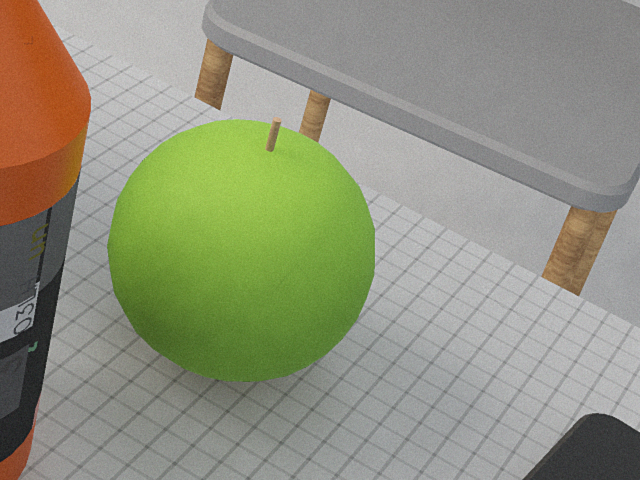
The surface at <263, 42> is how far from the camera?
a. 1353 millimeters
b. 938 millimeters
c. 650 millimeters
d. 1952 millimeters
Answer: a
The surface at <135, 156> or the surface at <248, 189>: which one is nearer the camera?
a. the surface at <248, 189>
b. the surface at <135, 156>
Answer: a
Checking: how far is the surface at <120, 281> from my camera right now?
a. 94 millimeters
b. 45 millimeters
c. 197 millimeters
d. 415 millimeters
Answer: d
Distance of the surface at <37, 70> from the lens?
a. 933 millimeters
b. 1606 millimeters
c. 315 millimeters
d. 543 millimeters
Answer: c
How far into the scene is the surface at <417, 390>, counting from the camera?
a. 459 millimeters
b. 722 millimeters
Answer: a
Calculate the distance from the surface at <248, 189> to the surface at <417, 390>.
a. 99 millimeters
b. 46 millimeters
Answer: a
